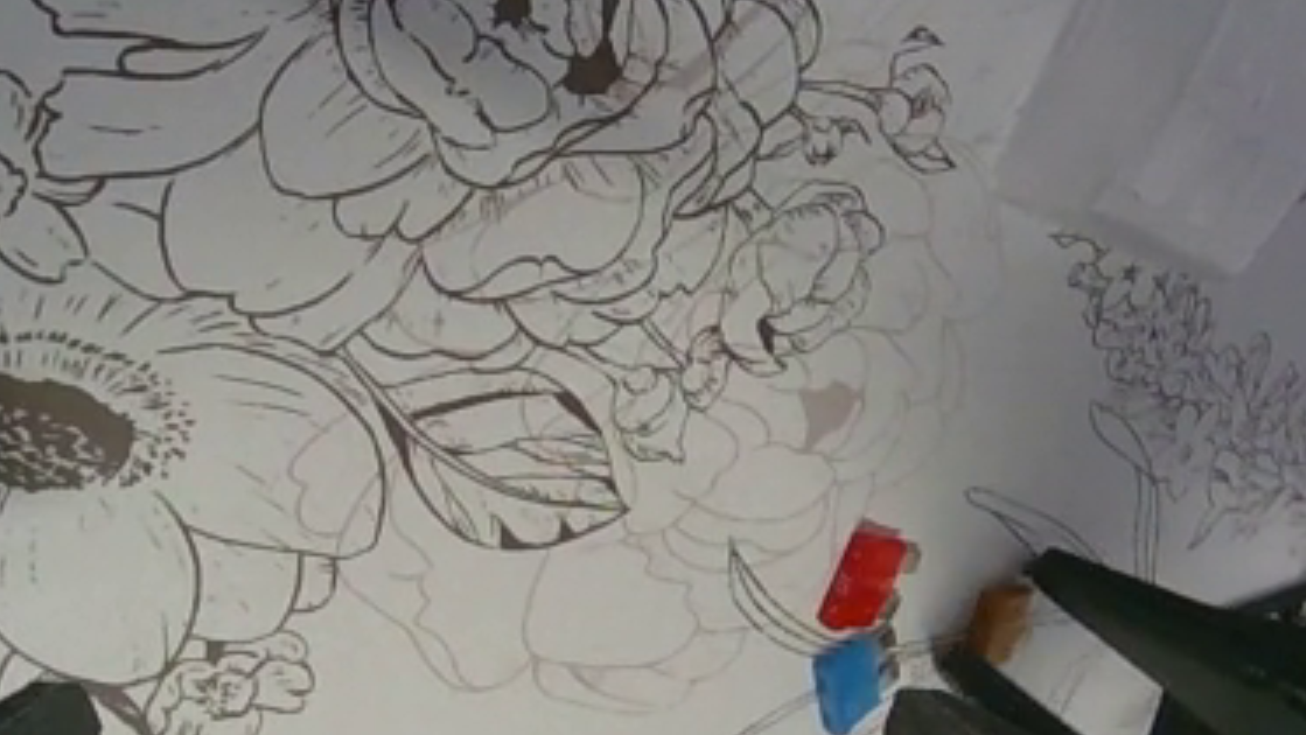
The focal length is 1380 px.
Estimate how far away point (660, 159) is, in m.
0.195
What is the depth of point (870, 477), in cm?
24.6
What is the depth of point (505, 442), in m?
0.205
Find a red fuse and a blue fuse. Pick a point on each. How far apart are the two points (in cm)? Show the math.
Red fuse: pixel (877, 558), depth ≈ 25.3 cm
Blue fuse: pixel (856, 666), depth ≈ 26.5 cm
Gap in the image plane ≈ 2.1 cm
Depth gap = 26.5 - 25.3 = 1.2 cm
Total distance = √(gap in the image plane² + depth gap²) = √(2.1² + 1.2²) = 2.4 cm
